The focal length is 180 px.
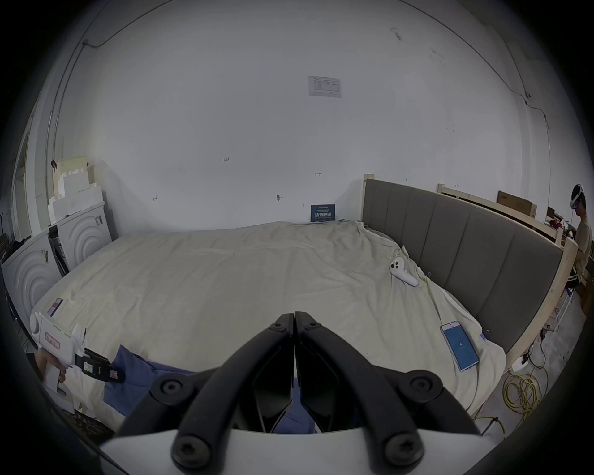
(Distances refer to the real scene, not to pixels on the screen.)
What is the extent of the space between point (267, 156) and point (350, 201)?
656mm

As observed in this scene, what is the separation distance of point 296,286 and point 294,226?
24.02 inches

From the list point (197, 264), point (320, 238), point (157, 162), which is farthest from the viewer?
point (157, 162)

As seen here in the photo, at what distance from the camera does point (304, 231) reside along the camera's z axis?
1.004m

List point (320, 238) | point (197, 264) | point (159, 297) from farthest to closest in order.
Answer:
point (320, 238)
point (197, 264)
point (159, 297)

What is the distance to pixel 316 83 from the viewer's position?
87.6 centimetres

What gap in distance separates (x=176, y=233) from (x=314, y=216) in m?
1.001

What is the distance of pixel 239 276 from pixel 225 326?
0.228 m

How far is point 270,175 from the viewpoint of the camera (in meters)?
1.101

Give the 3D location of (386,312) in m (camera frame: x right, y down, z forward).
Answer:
(0.244, 0.204, 0.416)

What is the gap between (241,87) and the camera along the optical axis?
0.841m

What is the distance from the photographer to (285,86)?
2.870 feet

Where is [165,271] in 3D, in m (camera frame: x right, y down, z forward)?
(-0.557, 0.142, 0.603)

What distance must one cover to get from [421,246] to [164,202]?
5.216 ft

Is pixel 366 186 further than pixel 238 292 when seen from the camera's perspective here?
Yes

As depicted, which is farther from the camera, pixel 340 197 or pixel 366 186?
pixel 340 197

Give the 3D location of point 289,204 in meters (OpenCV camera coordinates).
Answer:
(-0.052, -0.226, 1.187)

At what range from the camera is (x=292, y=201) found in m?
1.181

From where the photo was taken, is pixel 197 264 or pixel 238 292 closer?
pixel 238 292

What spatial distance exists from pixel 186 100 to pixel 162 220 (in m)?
0.916

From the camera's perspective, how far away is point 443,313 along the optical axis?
1.177 ft

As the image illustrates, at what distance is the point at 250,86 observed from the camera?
0.845 meters

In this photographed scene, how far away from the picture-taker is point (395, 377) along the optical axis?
1.96 inches
